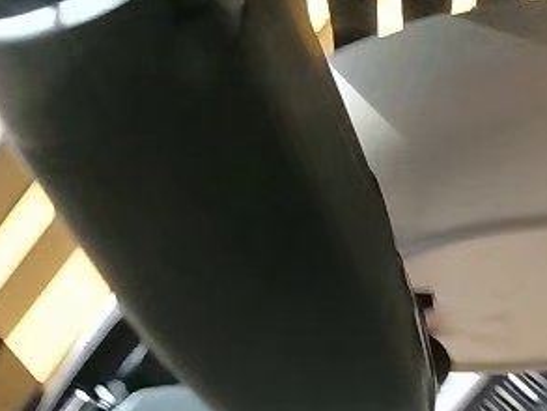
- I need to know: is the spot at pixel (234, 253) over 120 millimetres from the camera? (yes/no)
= no
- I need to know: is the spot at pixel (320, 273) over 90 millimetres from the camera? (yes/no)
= no
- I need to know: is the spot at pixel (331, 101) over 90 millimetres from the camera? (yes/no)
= no
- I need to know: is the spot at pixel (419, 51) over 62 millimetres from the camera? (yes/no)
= yes
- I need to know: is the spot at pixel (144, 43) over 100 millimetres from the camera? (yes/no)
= no
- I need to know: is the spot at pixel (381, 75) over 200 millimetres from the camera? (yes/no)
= no
